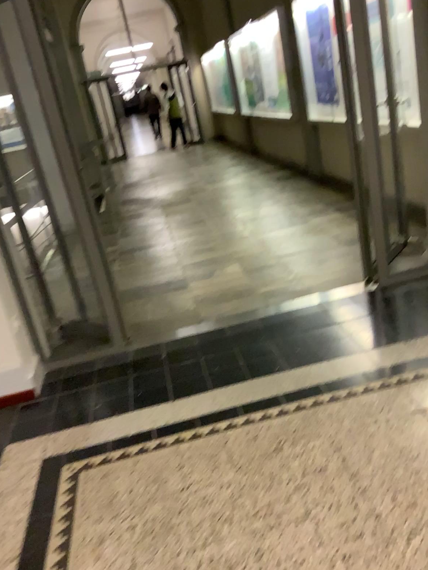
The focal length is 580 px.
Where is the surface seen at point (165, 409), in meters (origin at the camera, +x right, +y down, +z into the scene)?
(-0.23, 0.60, 2.77)

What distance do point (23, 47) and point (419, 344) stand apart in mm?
2510

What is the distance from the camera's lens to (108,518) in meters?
2.13

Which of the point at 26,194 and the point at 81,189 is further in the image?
the point at 26,194

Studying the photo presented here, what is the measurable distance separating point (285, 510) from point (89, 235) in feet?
6.68

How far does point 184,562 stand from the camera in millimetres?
1847

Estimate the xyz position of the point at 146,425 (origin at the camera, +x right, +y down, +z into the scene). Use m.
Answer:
(-0.31, 0.65, 2.67)

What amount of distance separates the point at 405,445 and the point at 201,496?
79 centimetres

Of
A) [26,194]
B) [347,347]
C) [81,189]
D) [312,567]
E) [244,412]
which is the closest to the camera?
[312,567]

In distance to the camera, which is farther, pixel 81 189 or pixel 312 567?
pixel 81 189

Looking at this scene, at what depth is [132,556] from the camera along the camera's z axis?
192 cm

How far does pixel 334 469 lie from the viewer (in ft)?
6.97

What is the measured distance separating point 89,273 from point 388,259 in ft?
6.77

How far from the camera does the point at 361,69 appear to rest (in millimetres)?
3326

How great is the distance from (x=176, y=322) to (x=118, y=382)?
0.86m

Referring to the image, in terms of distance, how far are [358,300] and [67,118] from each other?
6.65ft

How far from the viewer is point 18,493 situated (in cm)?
238

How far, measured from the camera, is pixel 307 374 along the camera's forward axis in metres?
2.79

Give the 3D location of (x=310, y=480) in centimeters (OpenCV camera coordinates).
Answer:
(35, 71, 210)

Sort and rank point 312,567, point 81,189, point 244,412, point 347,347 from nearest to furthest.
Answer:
point 312,567 < point 244,412 < point 347,347 < point 81,189

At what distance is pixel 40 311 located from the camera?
11.5 ft

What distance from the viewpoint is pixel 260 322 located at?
3.50m

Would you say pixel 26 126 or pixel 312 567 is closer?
pixel 312 567
